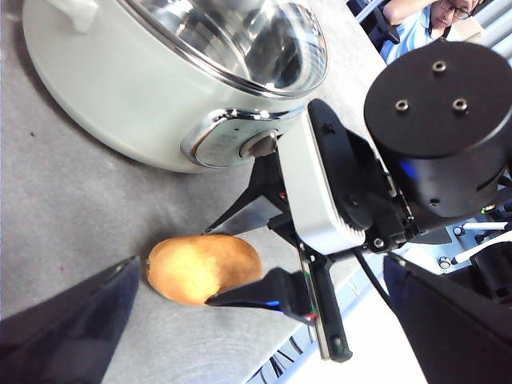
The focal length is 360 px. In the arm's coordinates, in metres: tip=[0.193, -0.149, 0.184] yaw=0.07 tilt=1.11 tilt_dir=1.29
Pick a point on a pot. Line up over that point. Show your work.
Pot: pixel (174, 82)
Spot straight below the gripper: (113, 360)
Error right in the picture ≈ -0.032 m (measured in the arm's xy plane; from this camera angle, the point appears right of the landing spot)
Error up in the picture ≈ 0.148 m
Picture right, in the arm's axes = (cos(yaw), sin(yaw)) = (cos(0.07), sin(0.07)) = (0.998, 0.070)
Picture up, in the arm's axes = (-sin(yaw), cos(yaw)) = (-0.070, 0.998)
Move = error right × picture right + error up × picture up = -0.032 × (0.998, 0.070) + 0.148 × (-0.070, 0.998) = (-0.042, 0.145) m
New position = tip + move = (0.193, -0.149) + (-0.042, 0.145) = (0.151, -0.004) m
Length of the move = √((-0.042)² + 0.145²) = 0.151 m
Lined up before moving (within 0.02 m)? 0.151 ≥ 0.02, so no
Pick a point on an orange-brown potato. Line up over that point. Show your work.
Orange-brown potato: pixel (190, 268)
Spot straight below the gripper: (113, 360)
Error right in the picture ≈ 0.024 m
Error up in the picture ≈ 0.052 m
Picture right, in the arm's axes = (cos(yaw), sin(yaw)) = (cos(0.07), sin(0.07)) = (0.998, 0.070)
Picture up, in the arm's axes = (-sin(yaw), cos(yaw)) = (-0.070, 0.998)
Move = error right × picture right + error up × picture up = 0.024 × (0.998, 0.070) + 0.052 × (-0.070, 0.998) = (0.020, 0.054) m
New position = tip + move = (0.193, -0.149) + (0.020, 0.054) = (0.213, -0.095) m
Length of the move = √(0.020² + 0.054²) = 0.058 m
Lined up before moving (within 0.02 m)? 0.058 ≥ 0.02, so no
